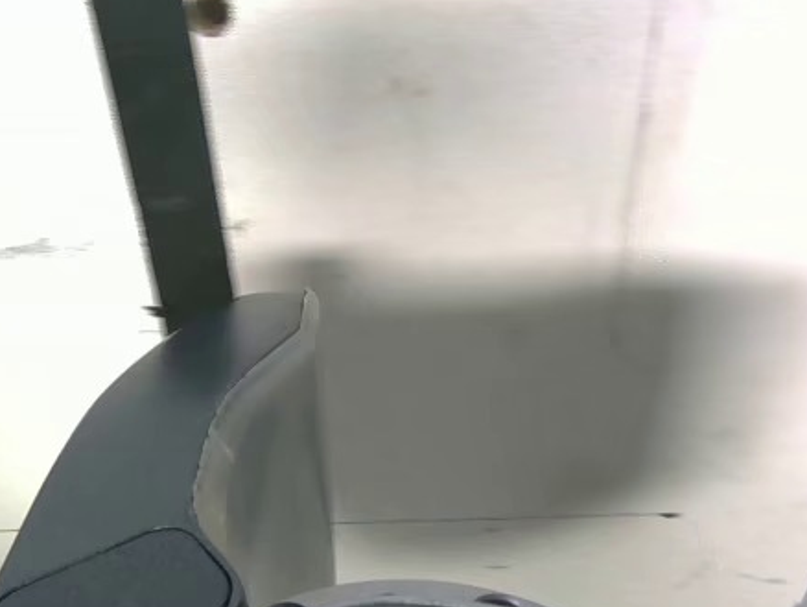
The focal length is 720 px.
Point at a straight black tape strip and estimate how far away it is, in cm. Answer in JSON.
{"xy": [163, 141], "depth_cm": 15.5}
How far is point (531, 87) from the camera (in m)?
0.147
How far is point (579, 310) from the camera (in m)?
0.174
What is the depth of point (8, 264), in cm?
17.2
